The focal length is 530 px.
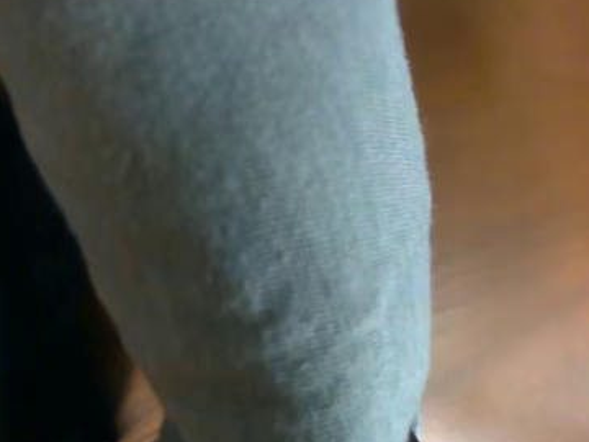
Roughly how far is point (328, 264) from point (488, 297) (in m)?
0.401

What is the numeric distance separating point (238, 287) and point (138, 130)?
0.021m

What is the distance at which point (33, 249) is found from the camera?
0.256 metres

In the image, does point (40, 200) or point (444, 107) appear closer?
point (40, 200)

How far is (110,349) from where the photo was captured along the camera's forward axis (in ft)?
0.910

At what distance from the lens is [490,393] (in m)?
0.423

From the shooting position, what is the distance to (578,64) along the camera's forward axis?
523 mm

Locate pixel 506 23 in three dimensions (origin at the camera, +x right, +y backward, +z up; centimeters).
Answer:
(18.9, -46.3, 17.6)

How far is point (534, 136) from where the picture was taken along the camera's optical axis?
1.561ft

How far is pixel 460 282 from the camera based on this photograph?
41.4cm

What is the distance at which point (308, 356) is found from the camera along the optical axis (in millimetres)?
63

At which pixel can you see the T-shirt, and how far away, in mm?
(251, 197), 63 mm

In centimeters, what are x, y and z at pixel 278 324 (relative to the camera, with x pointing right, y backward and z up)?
(-0.2, -6.3, -1.2)

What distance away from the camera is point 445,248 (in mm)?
407

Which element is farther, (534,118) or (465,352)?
(534,118)

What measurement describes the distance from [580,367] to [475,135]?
0.261 m
